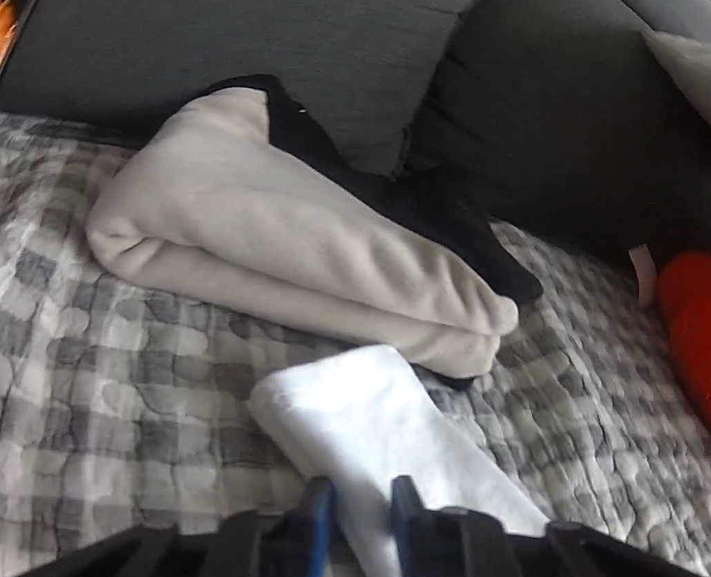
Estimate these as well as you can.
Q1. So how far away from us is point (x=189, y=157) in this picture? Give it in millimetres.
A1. The camera is separated from point (x=189, y=157) by 215 millimetres.

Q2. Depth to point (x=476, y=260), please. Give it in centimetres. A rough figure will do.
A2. The depth of point (x=476, y=260) is 21 centimetres.

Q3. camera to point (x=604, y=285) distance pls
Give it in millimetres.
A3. Along the camera's viewing axis, point (x=604, y=285) is 443 millimetres out.

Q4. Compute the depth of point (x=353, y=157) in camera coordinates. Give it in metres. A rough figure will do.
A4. The range from the camera to point (x=353, y=157) is 0.39 metres.

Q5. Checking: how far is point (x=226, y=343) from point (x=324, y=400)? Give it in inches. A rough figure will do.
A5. Measured point to point, point (x=226, y=343) and point (x=324, y=400) are 2 inches apart.

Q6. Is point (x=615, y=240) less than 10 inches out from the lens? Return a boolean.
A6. False

